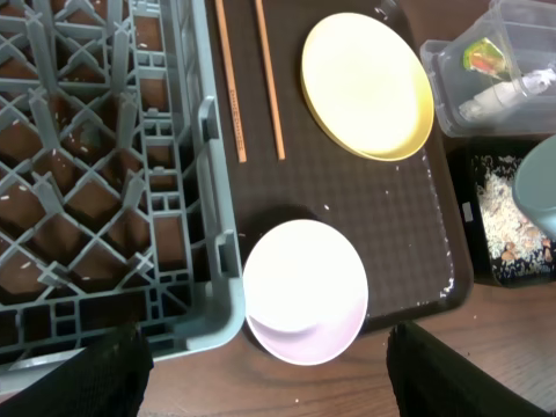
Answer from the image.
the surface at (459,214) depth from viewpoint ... 46.0 cm
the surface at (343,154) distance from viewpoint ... 42.2 cm
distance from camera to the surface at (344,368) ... 37.0 cm
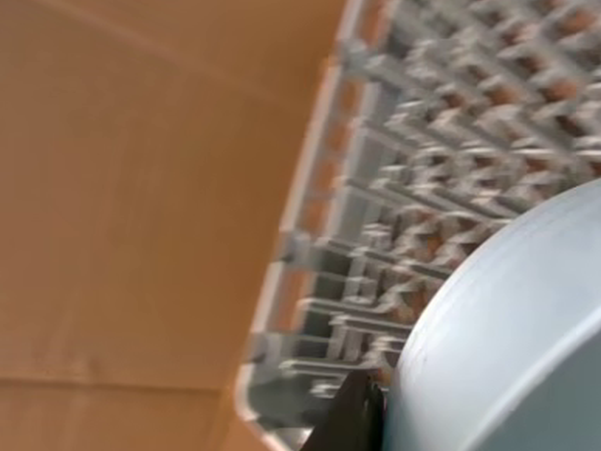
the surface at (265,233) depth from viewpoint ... 68.5 cm
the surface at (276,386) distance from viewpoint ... 46.0 cm
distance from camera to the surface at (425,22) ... 47.2 cm
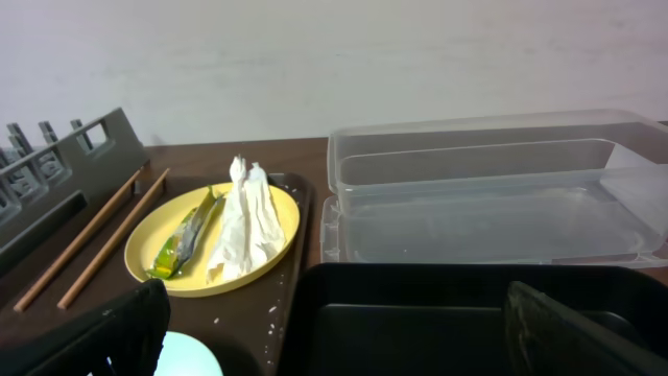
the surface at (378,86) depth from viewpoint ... 55.5 cm
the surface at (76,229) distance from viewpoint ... 40.9 cm
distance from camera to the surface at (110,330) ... 7.3 cm
